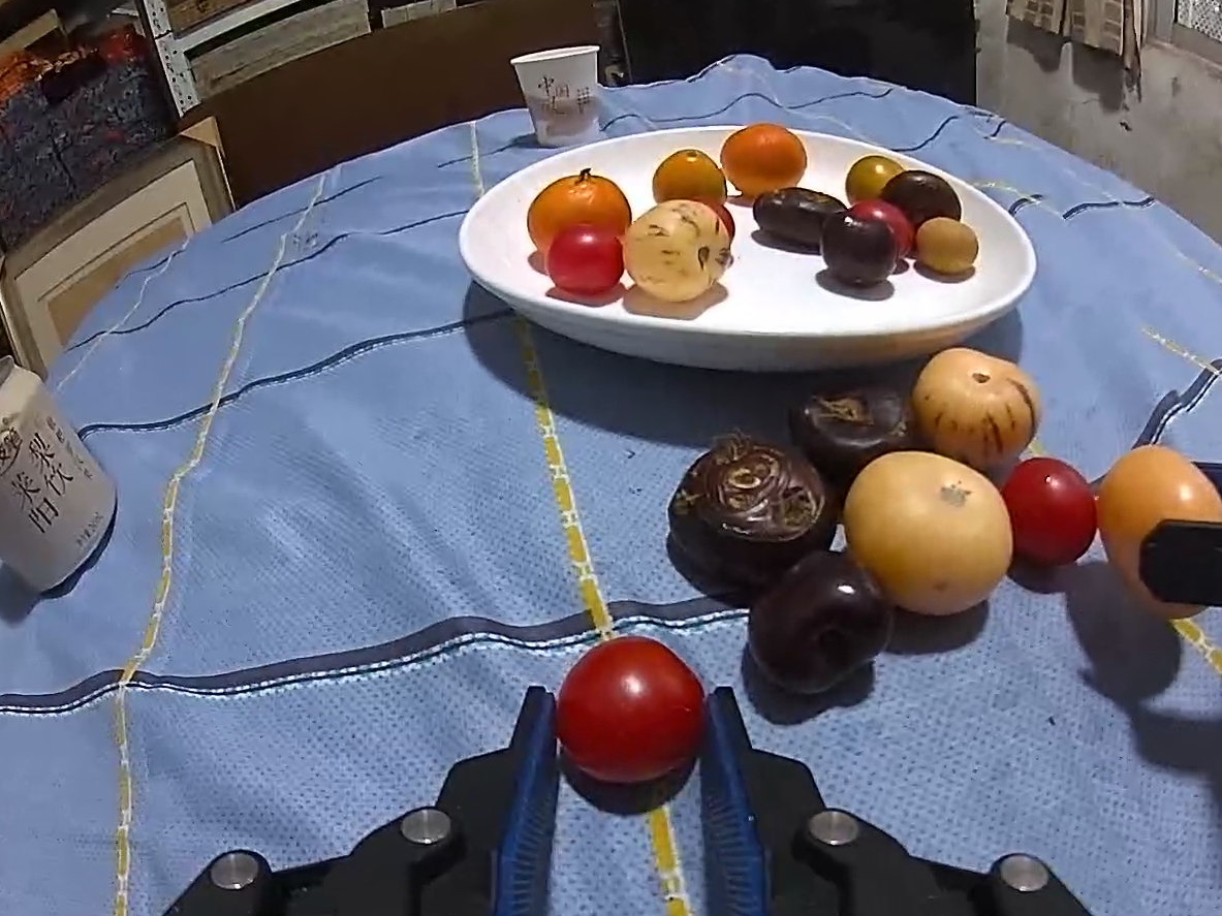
Between the paper cup at 557,97 and the red tomato at 629,709, the greater distance from the camera belongs to the paper cup.
Of the yellow fruit at 929,534 and the white plate at 741,327, nearest the camera position is the yellow fruit.
The paper cup at 557,97 and the yellow fruit at 929,534 are 47.6 cm apart.
The span of the red tomato at 629,709 from edge to edge is 2.9 cm.
The dark plum at 820,637 is approximately 3.1 cm in width.
When the dark plum at 820,637 and the striped melon at 975,410 are compared by camera distance, the farther is the striped melon.
